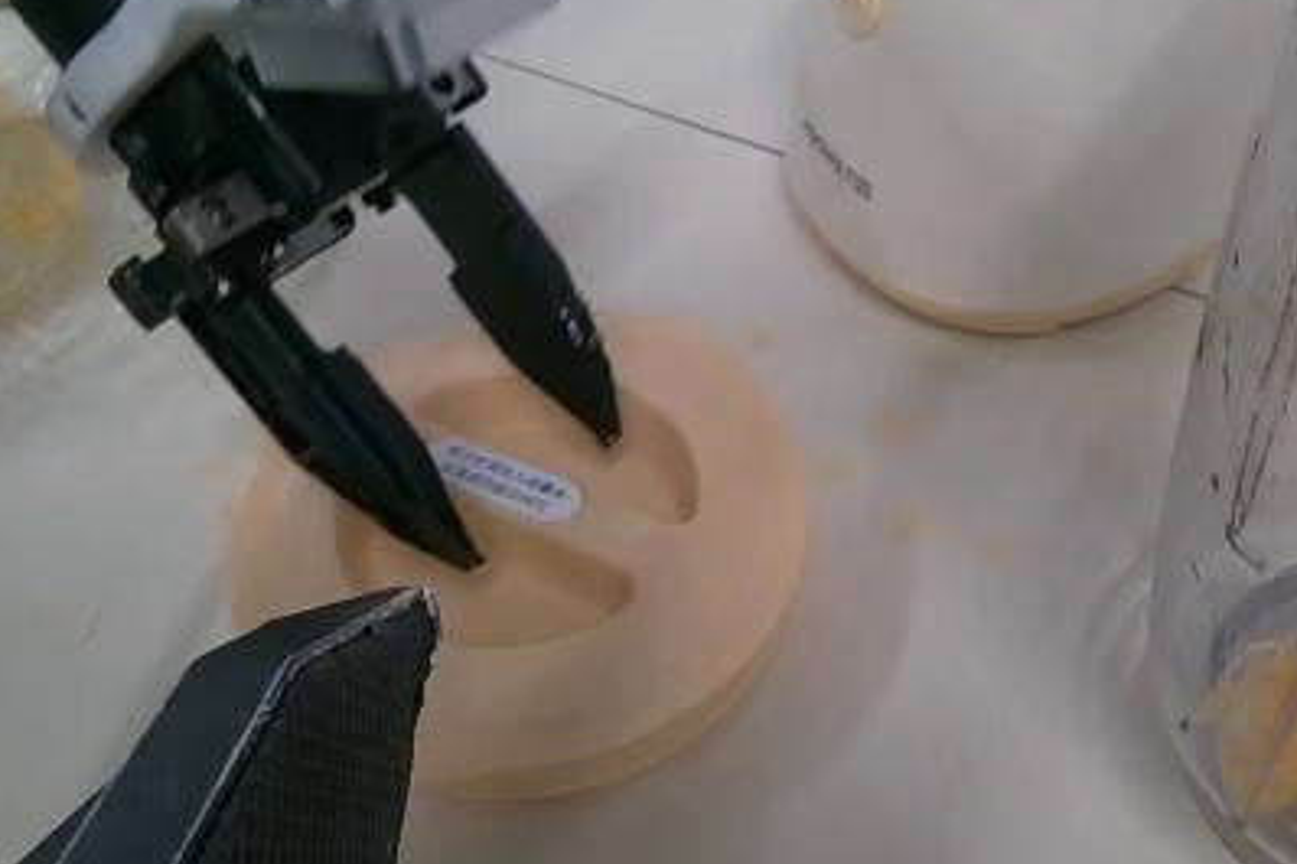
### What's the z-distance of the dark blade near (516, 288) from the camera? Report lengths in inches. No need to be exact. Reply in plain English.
Relative to the camera, the dark blade near (516, 288) sits at a depth of 11 inches.

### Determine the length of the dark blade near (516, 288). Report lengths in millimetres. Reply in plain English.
In real life, the dark blade near (516, 288) is about 78 millimetres long.

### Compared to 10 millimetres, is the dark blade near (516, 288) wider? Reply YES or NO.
YES

